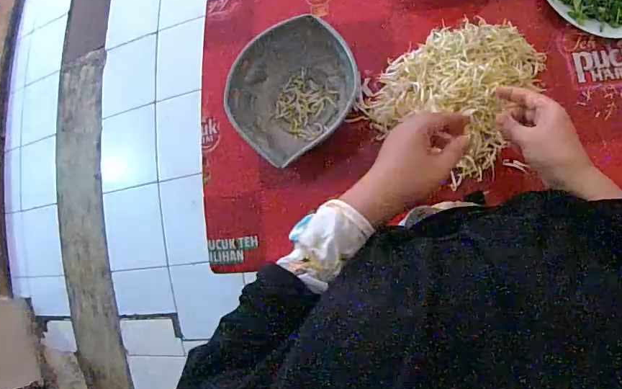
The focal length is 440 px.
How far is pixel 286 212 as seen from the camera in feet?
2.058

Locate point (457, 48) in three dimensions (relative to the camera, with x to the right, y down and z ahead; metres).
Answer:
(0.192, -0.197, 0.550)

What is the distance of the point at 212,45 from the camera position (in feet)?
2.240

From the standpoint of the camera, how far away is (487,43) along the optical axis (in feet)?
1.770

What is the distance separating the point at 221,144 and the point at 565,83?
518mm

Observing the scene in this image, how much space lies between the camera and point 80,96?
163.8cm

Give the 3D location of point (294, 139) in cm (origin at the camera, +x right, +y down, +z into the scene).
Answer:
(-2.4, -7.6, 61.7)

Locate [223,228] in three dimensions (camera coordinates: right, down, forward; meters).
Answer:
(-0.131, 0.050, 0.647)

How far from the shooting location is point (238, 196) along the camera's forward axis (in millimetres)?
647

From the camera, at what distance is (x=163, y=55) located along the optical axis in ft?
5.171

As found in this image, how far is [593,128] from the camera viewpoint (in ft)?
1.720

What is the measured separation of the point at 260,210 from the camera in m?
0.637

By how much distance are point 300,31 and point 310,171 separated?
20.5cm

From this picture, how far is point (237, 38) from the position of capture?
2.209ft
